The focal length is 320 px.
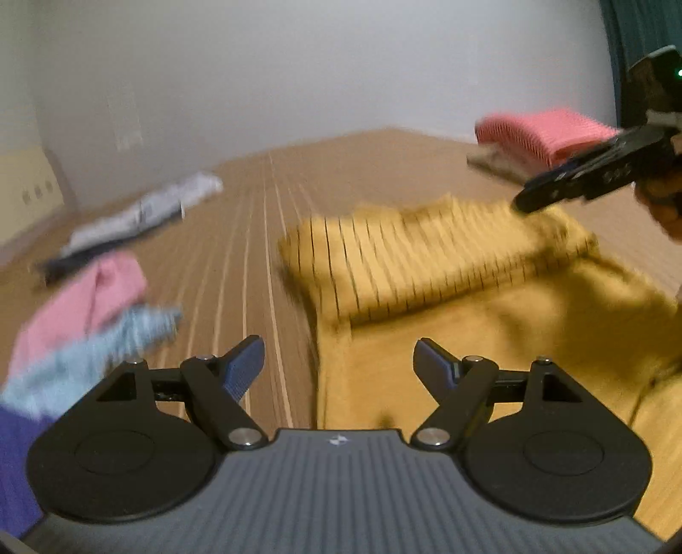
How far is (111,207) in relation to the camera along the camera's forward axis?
47.73 inches

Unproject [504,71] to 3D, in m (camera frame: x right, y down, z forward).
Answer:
(1.133, -1.379, 1.673)

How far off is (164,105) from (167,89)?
0.087 metres

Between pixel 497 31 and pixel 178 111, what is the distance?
208.7 centimetres

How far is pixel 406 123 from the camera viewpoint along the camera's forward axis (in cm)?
170.8

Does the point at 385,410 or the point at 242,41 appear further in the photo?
the point at 242,41

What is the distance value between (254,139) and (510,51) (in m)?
1.842

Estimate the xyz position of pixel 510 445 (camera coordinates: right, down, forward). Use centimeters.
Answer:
(3.6, 3.6, 5.3)

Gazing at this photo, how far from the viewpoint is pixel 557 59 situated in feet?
5.475

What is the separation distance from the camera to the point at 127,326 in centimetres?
28.5

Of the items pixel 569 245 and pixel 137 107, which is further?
pixel 137 107

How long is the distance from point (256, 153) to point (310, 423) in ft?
4.911

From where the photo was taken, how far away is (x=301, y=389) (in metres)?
0.225

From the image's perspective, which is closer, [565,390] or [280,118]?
[565,390]

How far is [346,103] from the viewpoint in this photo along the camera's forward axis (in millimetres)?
1585

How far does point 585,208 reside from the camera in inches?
15.94

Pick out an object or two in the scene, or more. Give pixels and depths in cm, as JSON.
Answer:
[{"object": "brown striped mat", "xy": [255, 239], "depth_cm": 48.0}, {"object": "yellow striped garment", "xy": [447, 290], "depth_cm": 26.4}, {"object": "pink garment", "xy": [93, 298], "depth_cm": 29.7}]

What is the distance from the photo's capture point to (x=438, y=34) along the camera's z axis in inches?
58.40
